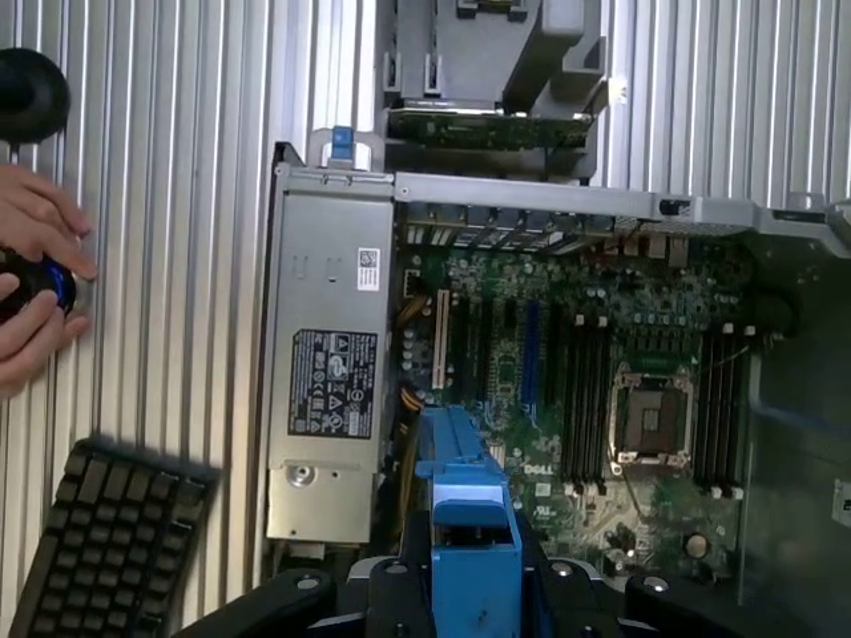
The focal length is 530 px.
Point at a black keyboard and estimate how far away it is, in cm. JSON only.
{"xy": [112, 538], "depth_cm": 44.3}
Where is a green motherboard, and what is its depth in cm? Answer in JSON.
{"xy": [572, 346], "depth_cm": 47.1}
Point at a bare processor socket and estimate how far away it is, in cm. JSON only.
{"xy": [650, 419], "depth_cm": 47.6}
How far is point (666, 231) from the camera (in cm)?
42.0
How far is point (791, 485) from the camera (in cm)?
42.8
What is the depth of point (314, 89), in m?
0.475
